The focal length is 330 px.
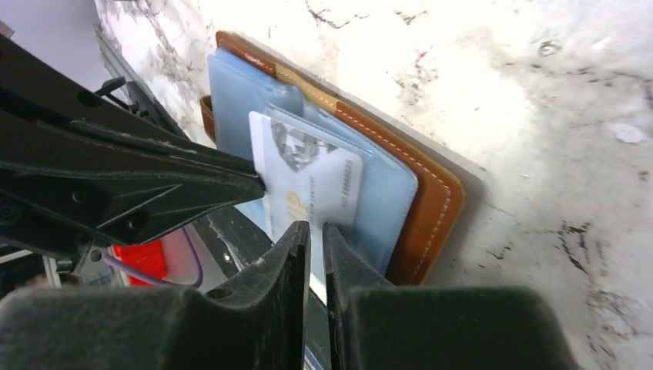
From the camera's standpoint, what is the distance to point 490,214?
9.4cm

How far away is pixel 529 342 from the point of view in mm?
30

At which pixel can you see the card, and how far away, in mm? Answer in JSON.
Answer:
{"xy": [308, 181], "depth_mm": 143}

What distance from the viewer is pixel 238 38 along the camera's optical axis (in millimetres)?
177

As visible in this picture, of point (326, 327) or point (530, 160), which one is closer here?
point (530, 160)

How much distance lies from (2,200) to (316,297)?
0.506 feet

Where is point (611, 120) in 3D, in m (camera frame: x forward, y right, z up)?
(0.067, 0.057, 0.013)

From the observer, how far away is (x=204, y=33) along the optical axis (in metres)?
0.210

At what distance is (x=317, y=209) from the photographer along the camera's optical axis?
0.482ft

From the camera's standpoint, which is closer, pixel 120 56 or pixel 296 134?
pixel 296 134

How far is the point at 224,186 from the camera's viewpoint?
154 millimetres

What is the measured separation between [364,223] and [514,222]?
5.3 centimetres

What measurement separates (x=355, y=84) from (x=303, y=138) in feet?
0.098

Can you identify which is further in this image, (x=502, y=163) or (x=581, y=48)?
(x=502, y=163)

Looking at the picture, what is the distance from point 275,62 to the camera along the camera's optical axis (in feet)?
0.476

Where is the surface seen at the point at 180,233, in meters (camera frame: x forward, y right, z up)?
(0.487, -0.216, -0.068)

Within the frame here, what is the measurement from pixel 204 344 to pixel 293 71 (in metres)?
0.121

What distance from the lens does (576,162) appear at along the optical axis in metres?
0.074
